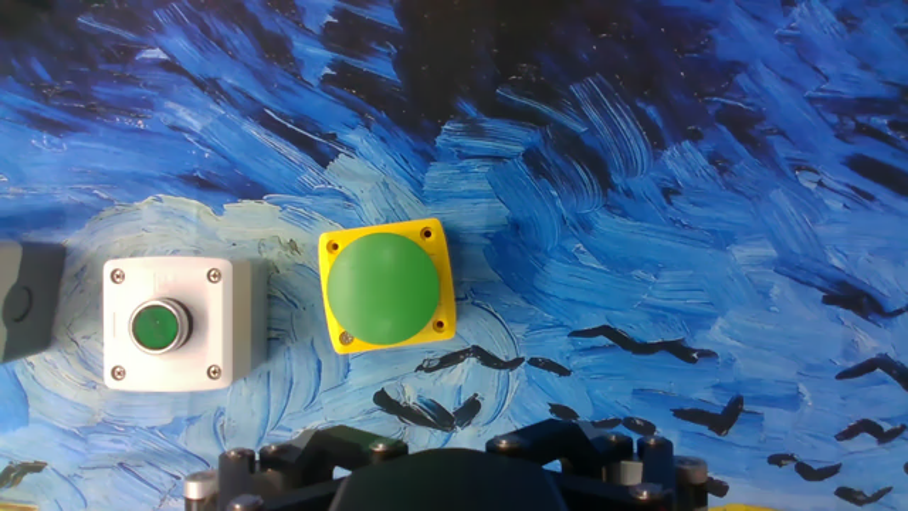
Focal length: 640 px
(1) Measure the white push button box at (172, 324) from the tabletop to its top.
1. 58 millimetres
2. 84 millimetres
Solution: 2
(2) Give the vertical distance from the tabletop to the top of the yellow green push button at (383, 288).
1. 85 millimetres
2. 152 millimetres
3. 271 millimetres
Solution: 1
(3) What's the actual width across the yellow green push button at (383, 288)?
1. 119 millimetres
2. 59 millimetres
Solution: 2
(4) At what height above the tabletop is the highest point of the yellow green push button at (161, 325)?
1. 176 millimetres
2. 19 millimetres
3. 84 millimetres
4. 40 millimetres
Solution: 3
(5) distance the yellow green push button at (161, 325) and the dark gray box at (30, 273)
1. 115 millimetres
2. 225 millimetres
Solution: 1
